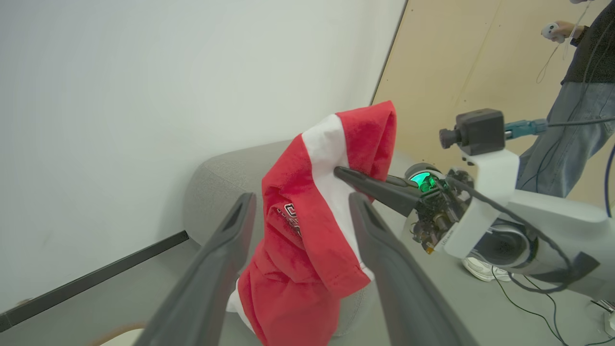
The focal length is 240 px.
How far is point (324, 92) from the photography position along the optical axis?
108.4cm

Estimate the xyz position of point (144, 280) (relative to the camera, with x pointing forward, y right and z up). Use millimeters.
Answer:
(610, -436, -299)

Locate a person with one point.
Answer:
[576,96]

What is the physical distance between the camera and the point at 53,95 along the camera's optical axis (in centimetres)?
35.6

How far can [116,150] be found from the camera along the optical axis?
1.571 ft

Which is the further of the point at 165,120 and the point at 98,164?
the point at 165,120

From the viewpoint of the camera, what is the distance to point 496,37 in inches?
47.99

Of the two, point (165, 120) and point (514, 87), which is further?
point (514, 87)

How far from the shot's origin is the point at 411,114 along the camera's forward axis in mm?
1563

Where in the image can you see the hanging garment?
(307,240)

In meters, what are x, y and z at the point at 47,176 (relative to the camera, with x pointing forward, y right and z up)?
(0.394, -0.468, -0.013)

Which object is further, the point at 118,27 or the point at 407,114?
the point at 407,114

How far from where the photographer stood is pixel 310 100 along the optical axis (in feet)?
3.31

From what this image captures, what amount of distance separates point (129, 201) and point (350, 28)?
3.440 ft

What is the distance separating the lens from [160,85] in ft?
1.62

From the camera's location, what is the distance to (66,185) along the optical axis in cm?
42.6

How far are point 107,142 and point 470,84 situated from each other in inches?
66.39

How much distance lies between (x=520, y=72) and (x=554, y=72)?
148 millimetres

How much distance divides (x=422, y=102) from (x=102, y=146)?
1600 mm
